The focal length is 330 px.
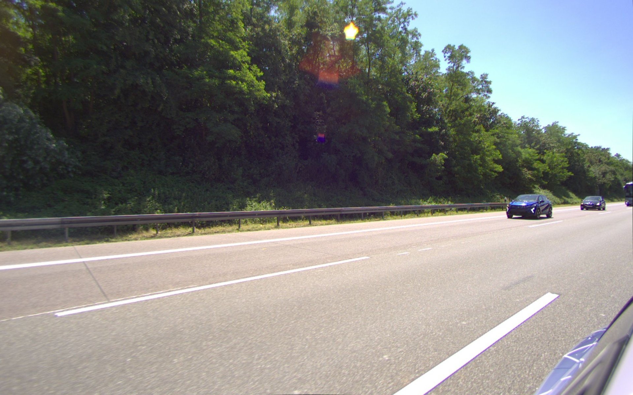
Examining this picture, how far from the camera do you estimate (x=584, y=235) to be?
11.8 meters

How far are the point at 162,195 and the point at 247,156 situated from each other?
316 inches

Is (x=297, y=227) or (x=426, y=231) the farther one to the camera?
(x=297, y=227)

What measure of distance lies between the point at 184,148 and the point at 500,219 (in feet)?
64.3

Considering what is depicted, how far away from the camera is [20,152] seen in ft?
41.4

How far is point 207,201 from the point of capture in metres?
15.9

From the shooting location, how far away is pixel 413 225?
15.3m

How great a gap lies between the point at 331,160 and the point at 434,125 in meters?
14.7

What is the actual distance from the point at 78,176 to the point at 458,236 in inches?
633

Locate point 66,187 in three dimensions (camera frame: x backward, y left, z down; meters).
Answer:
(-13.58, 10.19, -0.25)

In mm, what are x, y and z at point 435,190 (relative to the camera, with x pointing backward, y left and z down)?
(-33001, -12421, -329)

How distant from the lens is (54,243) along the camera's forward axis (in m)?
9.80

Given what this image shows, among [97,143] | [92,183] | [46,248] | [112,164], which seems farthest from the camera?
[97,143]

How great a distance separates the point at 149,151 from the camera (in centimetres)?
1784

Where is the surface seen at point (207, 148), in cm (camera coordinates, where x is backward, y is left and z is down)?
(-1869, 601, -247)

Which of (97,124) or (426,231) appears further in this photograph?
(97,124)

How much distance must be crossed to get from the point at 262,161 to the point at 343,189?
6.30m

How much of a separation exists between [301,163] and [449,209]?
1502 cm

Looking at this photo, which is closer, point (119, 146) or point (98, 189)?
point (98, 189)

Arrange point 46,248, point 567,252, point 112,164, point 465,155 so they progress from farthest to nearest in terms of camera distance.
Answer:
point 465,155 > point 112,164 > point 46,248 > point 567,252

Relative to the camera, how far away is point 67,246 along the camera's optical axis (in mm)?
9493

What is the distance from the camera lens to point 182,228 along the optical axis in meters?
13.5

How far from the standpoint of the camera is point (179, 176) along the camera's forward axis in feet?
56.6
